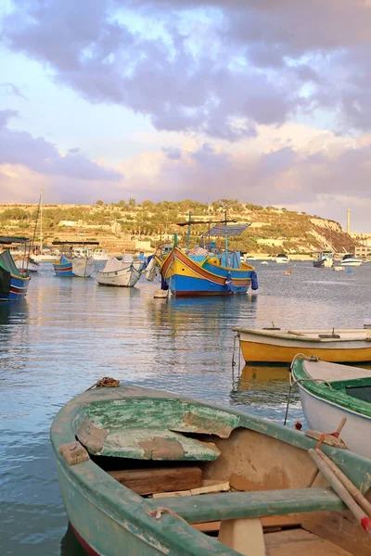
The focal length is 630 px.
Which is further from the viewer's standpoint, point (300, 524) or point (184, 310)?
point (184, 310)

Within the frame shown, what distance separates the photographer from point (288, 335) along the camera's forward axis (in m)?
12.8

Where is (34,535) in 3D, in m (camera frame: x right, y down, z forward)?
(-1.42, 2.42, 5.95)

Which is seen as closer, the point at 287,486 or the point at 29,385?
the point at 287,486

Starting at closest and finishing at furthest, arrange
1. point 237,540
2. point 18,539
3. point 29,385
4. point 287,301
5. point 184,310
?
1. point 237,540
2. point 18,539
3. point 29,385
4. point 184,310
5. point 287,301

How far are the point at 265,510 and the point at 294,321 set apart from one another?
2061 cm

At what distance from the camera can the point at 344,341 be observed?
12.6 metres

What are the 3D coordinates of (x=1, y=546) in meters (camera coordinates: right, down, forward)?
(-1.66, 2.42, 5.68)

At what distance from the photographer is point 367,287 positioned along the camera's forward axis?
2175 inches

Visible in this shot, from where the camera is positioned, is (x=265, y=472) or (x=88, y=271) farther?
(x=88, y=271)

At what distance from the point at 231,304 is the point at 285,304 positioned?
10.3 feet

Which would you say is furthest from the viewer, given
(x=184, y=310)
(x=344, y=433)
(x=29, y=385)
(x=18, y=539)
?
(x=184, y=310)

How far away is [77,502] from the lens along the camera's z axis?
15.5 feet

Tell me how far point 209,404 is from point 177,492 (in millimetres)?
966

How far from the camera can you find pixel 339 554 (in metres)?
4.51

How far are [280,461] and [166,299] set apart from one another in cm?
2944

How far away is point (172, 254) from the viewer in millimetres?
35031

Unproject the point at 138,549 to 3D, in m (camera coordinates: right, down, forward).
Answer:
(-0.28, 1.62, 3.76)

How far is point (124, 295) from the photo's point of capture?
38.0 metres

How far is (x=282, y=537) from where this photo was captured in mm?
4770

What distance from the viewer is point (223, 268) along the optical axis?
123 ft

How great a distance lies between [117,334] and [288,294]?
24492 mm

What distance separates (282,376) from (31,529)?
781 cm
